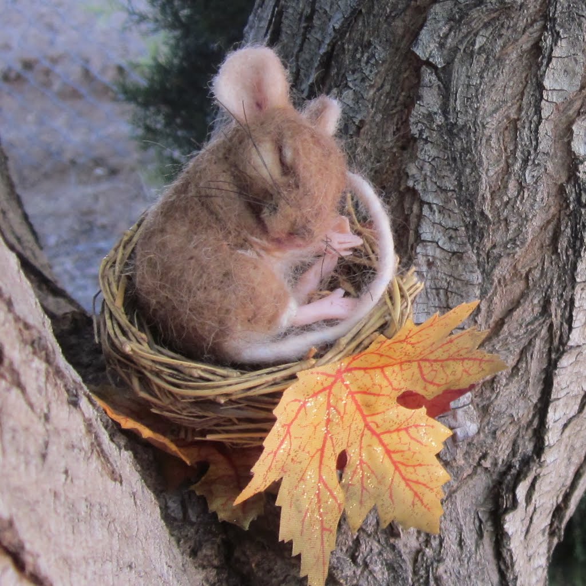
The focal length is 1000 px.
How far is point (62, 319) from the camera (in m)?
0.382
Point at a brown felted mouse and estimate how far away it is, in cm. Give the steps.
Position in the image: (258, 227)
Edge pixels: (230, 361), (274, 54)
Span in pixels = √((274 − 230)² + (361 − 54)²) = 310 px
Actual span ≈ 10.0 cm
Distance = focal length × actual span / span in pixels = 1000 × 10.0 / 310 = 32.3 cm
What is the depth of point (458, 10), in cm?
33.5
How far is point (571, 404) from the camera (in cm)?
35.6
